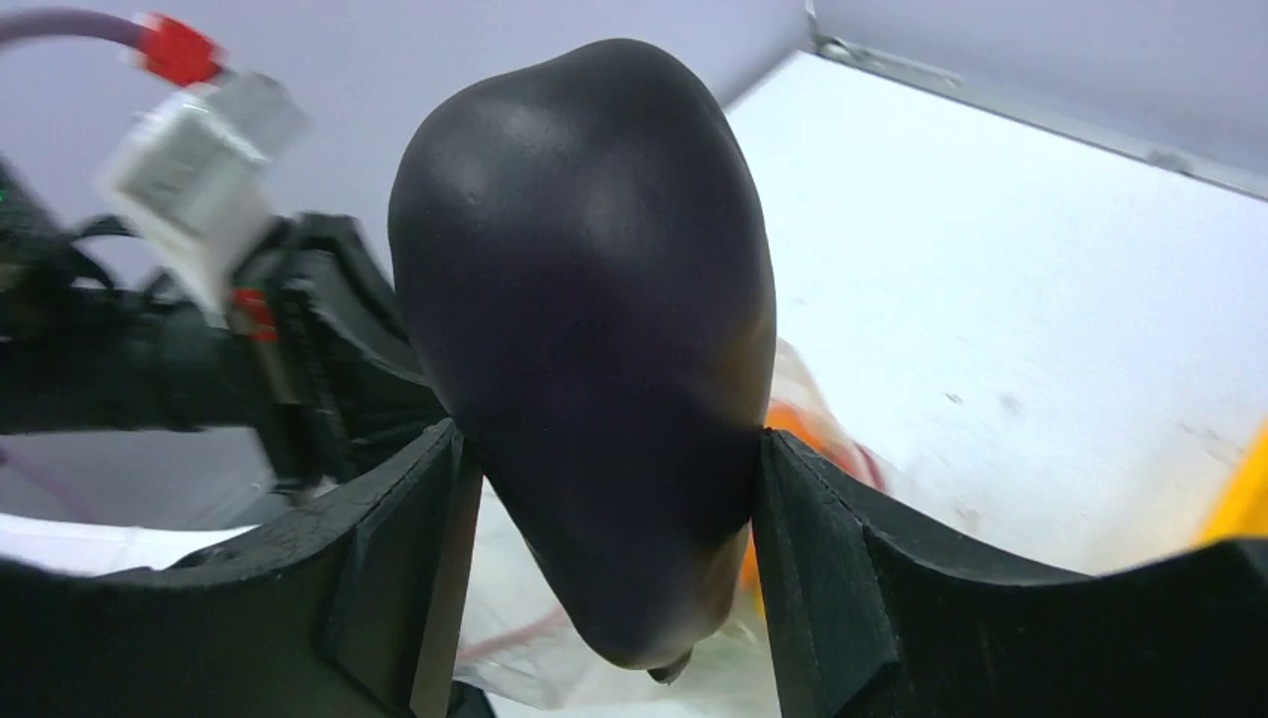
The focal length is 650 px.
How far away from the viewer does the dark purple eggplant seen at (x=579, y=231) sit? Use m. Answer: It's 0.099 m away.
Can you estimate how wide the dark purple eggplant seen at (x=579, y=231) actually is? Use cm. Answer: I'd say 6.3 cm.
